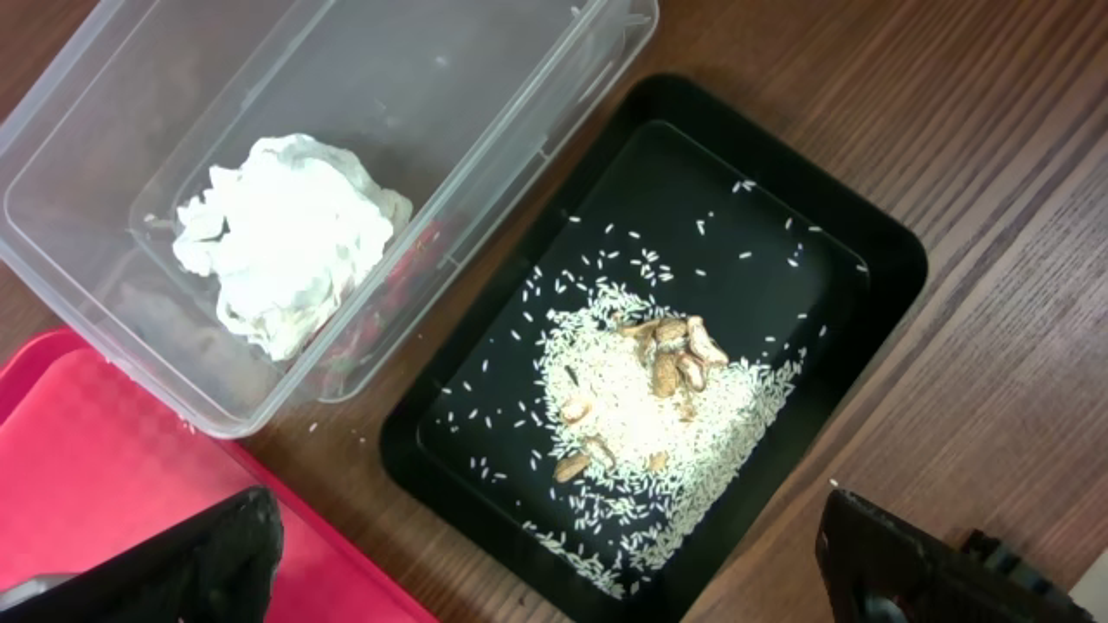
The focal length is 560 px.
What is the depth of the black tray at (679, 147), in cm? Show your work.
True span ~ 27.2 cm
Edge pixels: (502, 561), (803, 159)
Apparent span = sqrt((803 - 502)**2 + (561 - 159)**2) = 502 px
Distance = focal length * true span / apparent span = 560 * 27.2 / 502 = 30.3 cm
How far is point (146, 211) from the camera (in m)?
0.348
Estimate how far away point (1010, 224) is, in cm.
32.6
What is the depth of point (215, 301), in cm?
33.7
